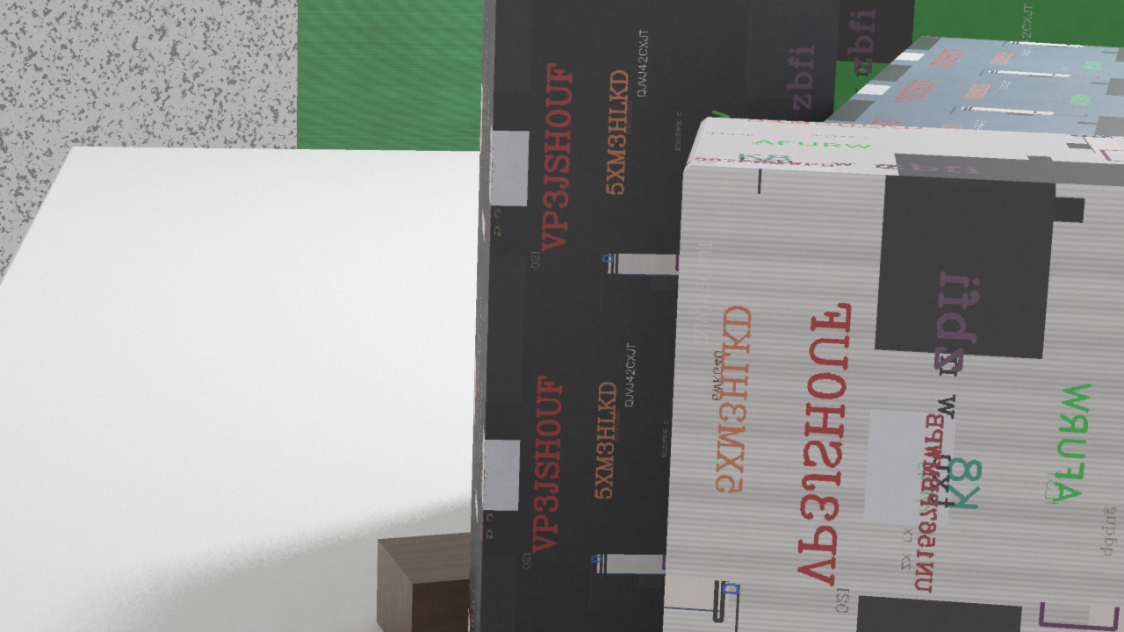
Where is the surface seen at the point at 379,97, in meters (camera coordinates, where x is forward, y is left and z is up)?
(1.784, 0.140, 0.168)

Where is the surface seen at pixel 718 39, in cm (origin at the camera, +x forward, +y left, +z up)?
(45.8, -3.1, 5.5)

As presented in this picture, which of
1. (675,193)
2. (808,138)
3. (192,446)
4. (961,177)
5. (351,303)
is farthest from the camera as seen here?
(351,303)

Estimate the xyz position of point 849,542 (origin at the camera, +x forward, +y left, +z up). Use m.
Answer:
(0.267, -0.033, -0.026)

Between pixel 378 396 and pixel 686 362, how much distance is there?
0.548 meters

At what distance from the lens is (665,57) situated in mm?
458

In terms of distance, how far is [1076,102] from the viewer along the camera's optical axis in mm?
477

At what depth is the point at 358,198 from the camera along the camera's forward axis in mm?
1179

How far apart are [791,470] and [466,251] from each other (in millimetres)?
796

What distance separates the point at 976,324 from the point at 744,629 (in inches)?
1.78

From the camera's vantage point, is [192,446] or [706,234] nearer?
[706,234]

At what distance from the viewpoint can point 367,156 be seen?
130.9 cm

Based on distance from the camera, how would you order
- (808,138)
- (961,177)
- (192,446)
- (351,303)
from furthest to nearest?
(351,303) → (192,446) → (808,138) → (961,177)

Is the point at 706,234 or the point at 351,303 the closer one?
the point at 706,234

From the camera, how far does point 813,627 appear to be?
270 millimetres

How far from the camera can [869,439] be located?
0.264 m

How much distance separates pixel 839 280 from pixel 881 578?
0.035m

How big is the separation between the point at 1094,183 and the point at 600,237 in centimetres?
21.4

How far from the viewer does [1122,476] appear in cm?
26.2

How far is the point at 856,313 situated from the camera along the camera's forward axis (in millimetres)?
261

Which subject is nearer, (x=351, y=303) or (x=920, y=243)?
(x=920, y=243)

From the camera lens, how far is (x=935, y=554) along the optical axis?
267mm

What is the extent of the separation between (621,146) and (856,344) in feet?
0.669
